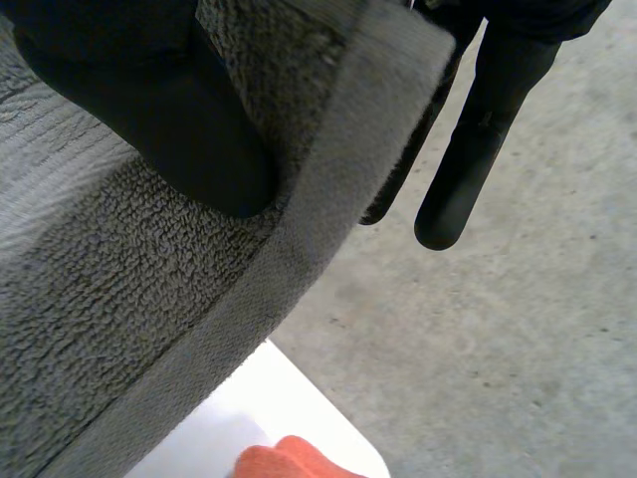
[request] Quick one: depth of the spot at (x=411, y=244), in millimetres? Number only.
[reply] 604
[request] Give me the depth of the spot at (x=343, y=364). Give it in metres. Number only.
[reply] 0.65
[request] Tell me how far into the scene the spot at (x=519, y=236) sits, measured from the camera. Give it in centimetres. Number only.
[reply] 57
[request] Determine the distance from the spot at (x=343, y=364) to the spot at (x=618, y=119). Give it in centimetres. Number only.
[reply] 53
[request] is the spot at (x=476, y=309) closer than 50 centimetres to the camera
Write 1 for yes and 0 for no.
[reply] 0
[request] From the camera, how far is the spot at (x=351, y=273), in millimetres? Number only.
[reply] 630
